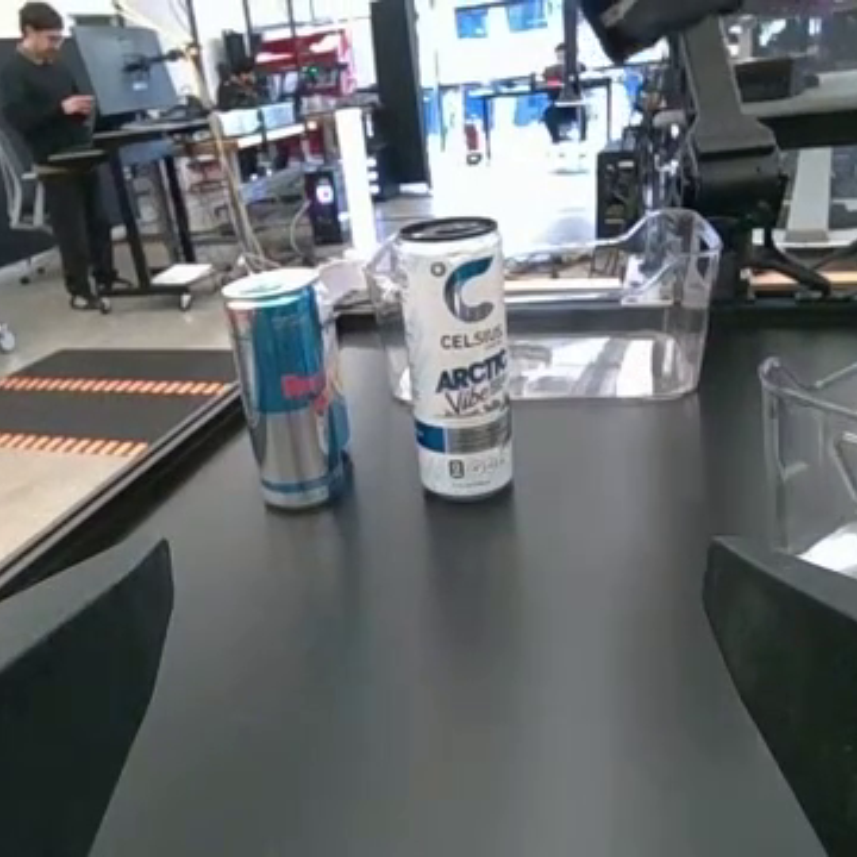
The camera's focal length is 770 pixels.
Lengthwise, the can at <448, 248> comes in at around 0.161 meters.
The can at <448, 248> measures 0.055 meters across.
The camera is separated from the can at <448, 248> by 0.406 meters.
